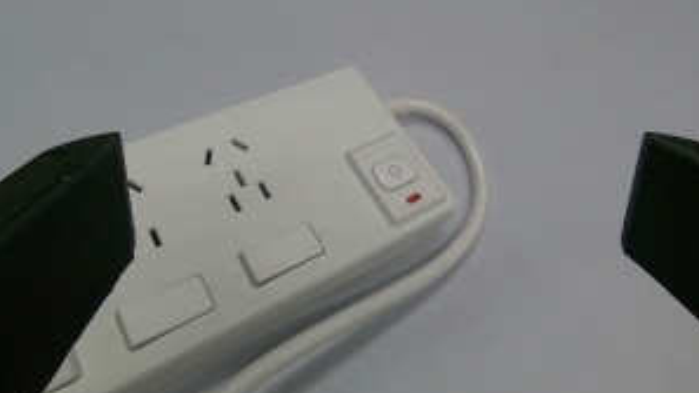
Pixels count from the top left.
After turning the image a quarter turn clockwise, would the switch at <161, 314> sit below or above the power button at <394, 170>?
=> above
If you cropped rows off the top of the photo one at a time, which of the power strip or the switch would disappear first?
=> the power strip
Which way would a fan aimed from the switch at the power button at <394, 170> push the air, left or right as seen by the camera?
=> right
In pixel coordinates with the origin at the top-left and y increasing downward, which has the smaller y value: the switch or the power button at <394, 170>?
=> the power button
